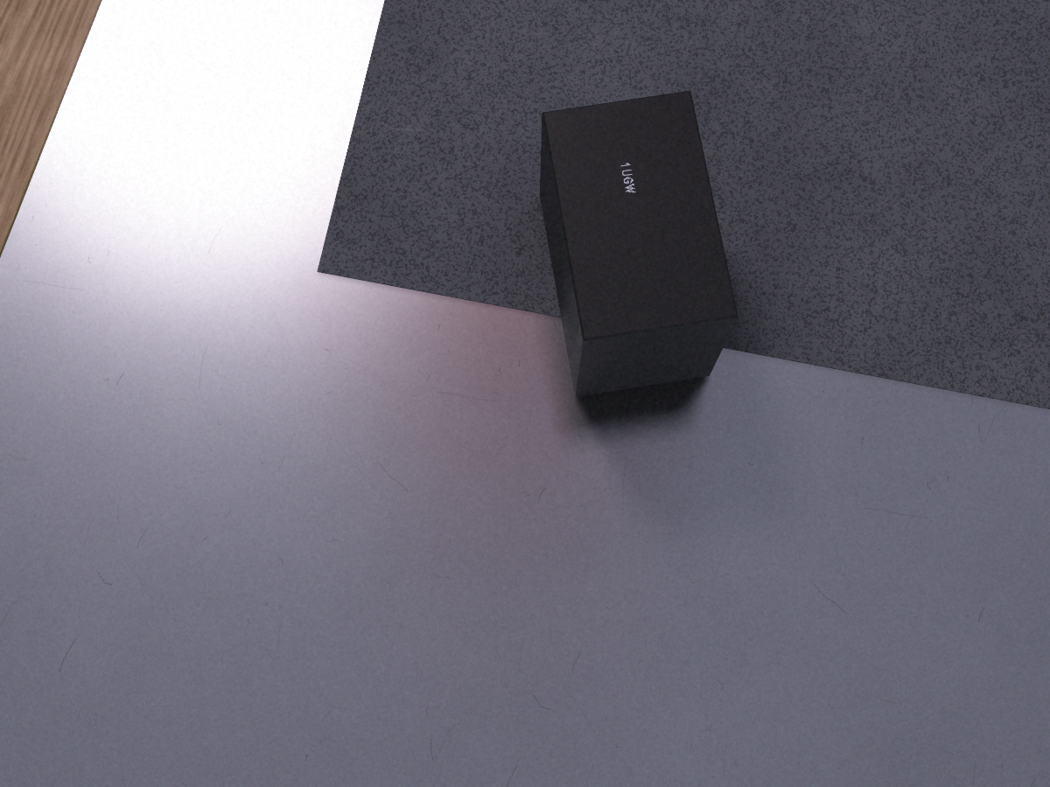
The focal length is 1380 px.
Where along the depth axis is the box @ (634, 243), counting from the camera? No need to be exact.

Approx. 54cm

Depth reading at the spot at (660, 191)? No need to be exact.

Approx. 54cm

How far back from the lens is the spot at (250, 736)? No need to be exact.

Approx. 58cm

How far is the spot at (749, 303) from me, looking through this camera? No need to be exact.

Approx. 62cm

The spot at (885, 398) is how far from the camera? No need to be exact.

Approx. 61cm

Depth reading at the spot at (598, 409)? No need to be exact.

Approx. 61cm

